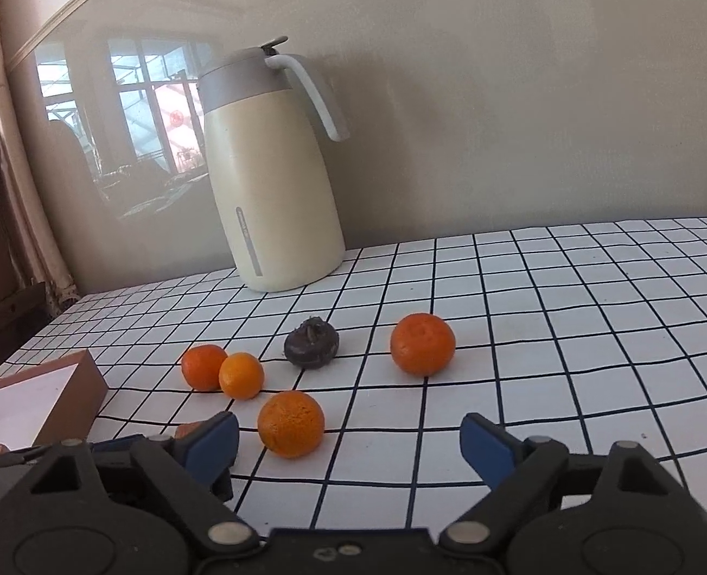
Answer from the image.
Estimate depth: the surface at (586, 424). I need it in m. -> The surface at (586, 424) sits about 0.191 meters away.
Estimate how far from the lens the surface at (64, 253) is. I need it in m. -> The camera is 0.706 meters from the surface at (64, 253).
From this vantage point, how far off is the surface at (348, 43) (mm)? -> Looks like 449 millimeters.
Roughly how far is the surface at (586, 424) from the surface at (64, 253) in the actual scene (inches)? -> Straight line: 36.3 inches.
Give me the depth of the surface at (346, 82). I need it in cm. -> It's about 47.2 centimeters away.
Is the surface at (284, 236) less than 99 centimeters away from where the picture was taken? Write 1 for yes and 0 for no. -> 1
